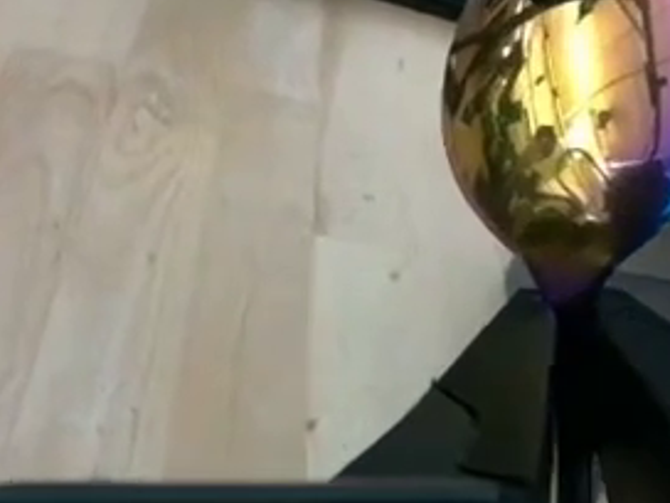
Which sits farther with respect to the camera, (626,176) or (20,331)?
(20,331)

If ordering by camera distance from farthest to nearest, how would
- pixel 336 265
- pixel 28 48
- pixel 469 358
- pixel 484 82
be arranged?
pixel 28 48 → pixel 336 265 → pixel 484 82 → pixel 469 358

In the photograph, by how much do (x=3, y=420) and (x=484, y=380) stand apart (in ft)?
0.774

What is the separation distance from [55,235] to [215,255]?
59 millimetres

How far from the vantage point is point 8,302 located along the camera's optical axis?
30.4cm

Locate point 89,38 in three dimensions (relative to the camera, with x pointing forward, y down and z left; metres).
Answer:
(0.401, -0.103, 0.115)

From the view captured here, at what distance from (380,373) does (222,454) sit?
0.070m

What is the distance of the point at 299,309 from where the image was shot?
0.335m

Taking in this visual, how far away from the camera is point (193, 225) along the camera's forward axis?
1.140 ft

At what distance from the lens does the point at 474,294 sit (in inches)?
14.46

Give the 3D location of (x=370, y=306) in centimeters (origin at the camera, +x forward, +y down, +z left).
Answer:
(34.6, 2.3, -1.7)

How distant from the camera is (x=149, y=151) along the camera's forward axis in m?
0.367

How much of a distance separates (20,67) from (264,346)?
0.563 ft

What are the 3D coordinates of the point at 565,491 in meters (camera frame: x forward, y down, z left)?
(0.091, 0.028, -0.027)

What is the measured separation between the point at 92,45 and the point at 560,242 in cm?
35.0

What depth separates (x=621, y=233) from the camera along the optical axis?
0.305 feet

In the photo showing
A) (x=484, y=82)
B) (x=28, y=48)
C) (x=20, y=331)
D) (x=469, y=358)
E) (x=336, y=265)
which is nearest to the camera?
(x=469, y=358)

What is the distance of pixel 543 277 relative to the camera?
0.318 ft

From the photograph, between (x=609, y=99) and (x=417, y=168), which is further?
(x=417, y=168)

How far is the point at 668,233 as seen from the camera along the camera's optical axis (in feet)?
1.364

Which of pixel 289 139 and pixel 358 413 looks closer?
pixel 358 413

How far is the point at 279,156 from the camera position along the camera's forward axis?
0.388 metres

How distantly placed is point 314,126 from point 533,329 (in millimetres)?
330
